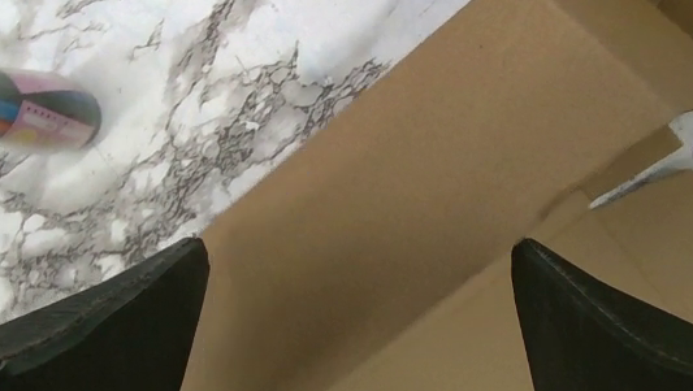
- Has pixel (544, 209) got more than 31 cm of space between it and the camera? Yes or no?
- No
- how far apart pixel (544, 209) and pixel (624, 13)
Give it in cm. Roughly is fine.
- Around 7 cm.
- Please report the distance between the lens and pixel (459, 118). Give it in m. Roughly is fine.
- About 0.14 m.
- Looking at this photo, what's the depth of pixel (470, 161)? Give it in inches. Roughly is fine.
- Roughly 6 in.
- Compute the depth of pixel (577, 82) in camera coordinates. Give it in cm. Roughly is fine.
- The camera is 13 cm from pixel (577, 82).
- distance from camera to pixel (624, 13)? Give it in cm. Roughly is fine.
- Its depth is about 15 cm.
